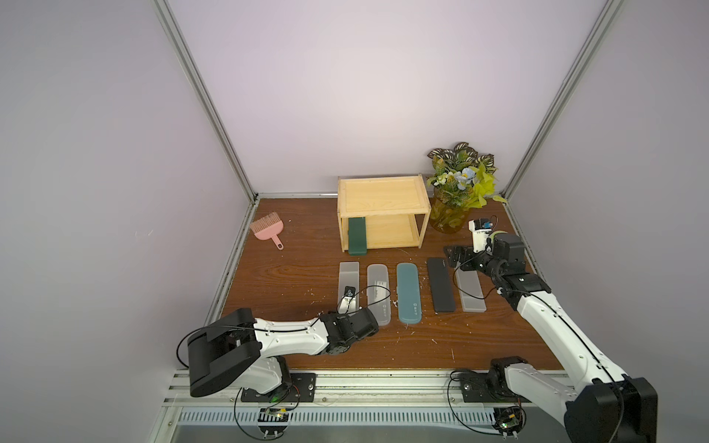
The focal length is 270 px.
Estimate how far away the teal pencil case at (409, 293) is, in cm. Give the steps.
True size ≈ 21.7 cm
Opposite edges: (407, 262), (411, 324)
Size in pixels = √((411 - 407)² + (324 - 262)²) = 62 px
Depth = focal length · true size / size in pixels = 270 · 21.7 / 62 = 94.5 cm
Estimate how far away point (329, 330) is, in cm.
60.4
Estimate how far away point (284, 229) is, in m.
1.122
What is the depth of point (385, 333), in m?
0.844
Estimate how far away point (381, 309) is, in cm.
87.8
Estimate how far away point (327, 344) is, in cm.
58.1
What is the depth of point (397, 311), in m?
0.883
